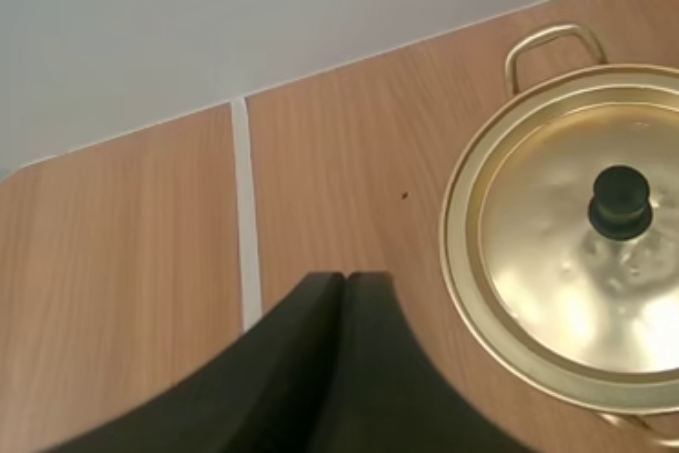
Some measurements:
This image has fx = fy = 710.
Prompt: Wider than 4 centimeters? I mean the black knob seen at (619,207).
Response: No

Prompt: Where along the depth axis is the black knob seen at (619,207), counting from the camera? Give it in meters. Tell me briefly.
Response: The depth of the black knob seen at (619,207) is 0.297 meters.

